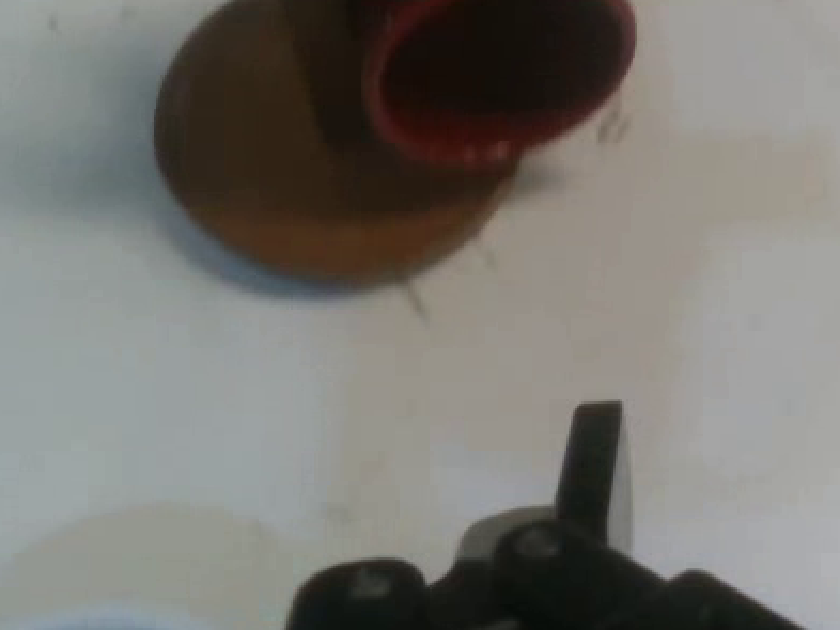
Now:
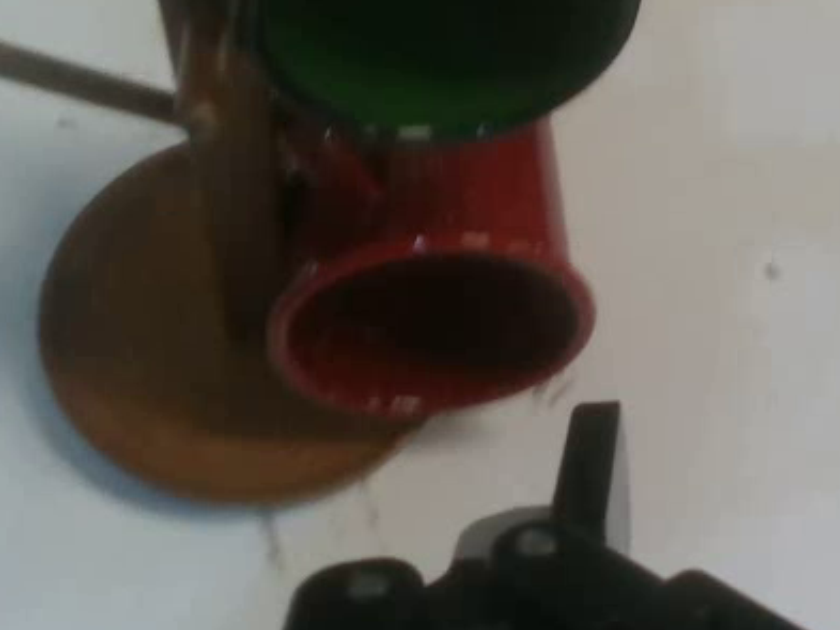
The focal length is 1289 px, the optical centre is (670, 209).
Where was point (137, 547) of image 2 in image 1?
[302, 328]
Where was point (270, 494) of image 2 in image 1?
[402, 261]
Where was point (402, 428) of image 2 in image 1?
[500, 176]
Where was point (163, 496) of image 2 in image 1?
[310, 285]
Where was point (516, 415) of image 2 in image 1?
[589, 158]
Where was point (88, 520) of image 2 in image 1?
[254, 316]
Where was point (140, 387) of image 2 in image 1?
[264, 198]
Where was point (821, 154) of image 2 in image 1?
out of view
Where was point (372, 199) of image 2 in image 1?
out of view
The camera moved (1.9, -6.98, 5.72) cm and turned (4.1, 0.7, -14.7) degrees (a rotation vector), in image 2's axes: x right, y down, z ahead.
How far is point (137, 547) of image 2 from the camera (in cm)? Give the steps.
Match in image 1: (302, 328)
Lens distortion: small
Without the rotation = (302, 328) rotated by (-4.1, -0.7, 14.7) degrees = (252, 321)
Shift in y = 321 - 547 = -226 px
Pixels from centre = 321 - 209 = 112 px
Depth = (focal length · move down - pixels from centre · move ahead) / shift = (1289 · (-6.98) - 112 · 5.72) / (-226) = (-8997.22 - 640.64) / (-226) = -9637.86 / (-226) = 42.6 cm
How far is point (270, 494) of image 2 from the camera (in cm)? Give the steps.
Match in image 1: (402, 261)
Lens distortion: small
Without the rotation = (402, 261) rotated by (-4.1, -0.7, 14.7) degrees = (368, 281)
Shift in y = 281 - 494 = -213 px
Pixels from centre = 281 - 209 = 72 px
Depth = (focal length · move down - pixels from centre · move ahead) / shift = (1289 · (-6.98) - 72 · 5.72) / (-213) = (-8997.22 - 411.84) / (-213) = -9409.06 / (-213) = 44.2 cm
